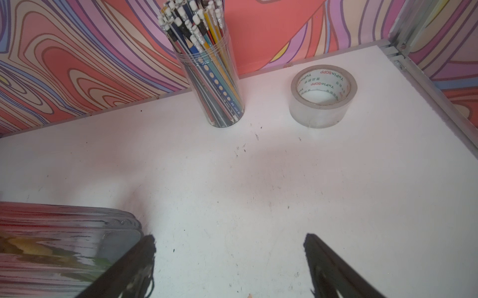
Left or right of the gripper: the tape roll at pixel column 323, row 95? right
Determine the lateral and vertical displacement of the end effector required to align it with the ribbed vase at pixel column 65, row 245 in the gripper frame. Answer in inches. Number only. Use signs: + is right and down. [-7.0, 3.1]
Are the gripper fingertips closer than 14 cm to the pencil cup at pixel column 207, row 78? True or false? False
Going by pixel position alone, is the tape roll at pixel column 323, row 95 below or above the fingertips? Above
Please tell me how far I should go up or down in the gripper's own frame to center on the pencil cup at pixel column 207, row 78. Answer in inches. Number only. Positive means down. -2.5
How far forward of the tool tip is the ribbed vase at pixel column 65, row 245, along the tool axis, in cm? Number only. 5.2
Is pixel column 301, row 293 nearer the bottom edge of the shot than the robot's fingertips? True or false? True
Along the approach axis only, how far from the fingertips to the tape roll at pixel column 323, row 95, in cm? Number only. 27.3
